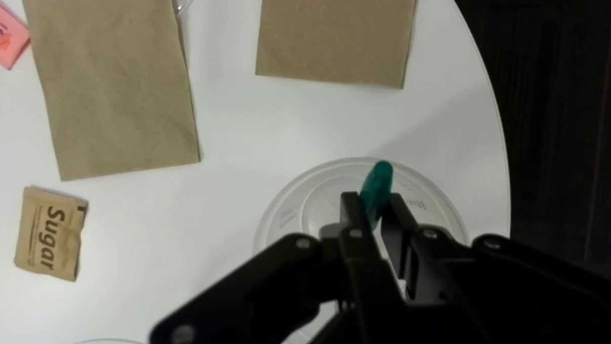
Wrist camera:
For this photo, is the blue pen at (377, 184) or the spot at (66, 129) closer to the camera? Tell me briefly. The blue pen at (377, 184) is closer.
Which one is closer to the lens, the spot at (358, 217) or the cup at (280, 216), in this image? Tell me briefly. That would be the spot at (358, 217).
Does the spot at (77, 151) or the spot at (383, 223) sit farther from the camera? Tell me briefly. My answer is the spot at (77, 151).
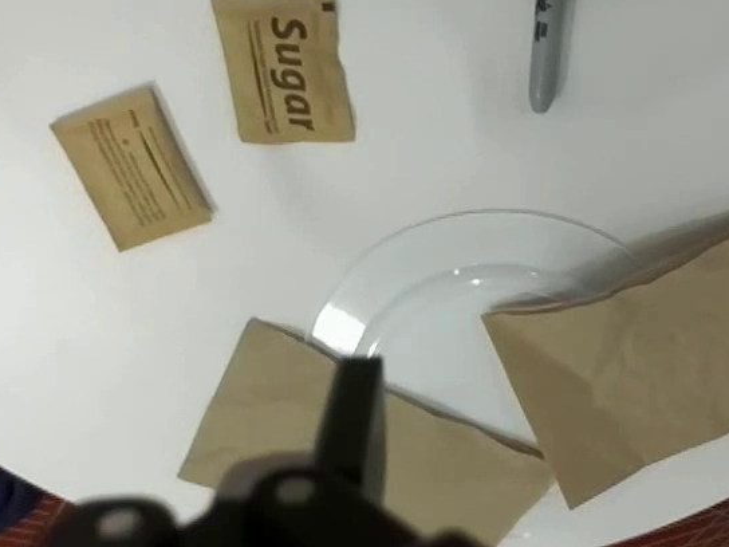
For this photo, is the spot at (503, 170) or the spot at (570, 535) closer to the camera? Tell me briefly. The spot at (503, 170) is closer.
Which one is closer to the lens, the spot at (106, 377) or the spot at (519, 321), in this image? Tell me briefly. That would be the spot at (519, 321).
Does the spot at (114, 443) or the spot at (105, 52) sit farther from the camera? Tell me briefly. My answer is the spot at (114, 443).
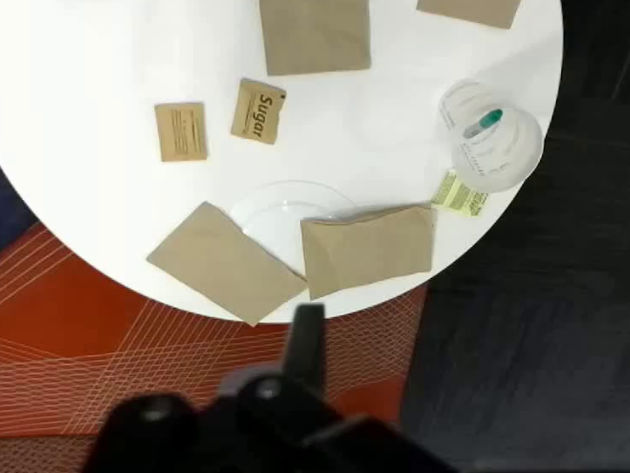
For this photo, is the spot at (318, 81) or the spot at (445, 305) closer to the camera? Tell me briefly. The spot at (318, 81) is closer.
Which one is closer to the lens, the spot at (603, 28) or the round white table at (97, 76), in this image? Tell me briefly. That would be the round white table at (97, 76).
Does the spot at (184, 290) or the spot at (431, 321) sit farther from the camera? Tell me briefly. My answer is the spot at (431, 321).
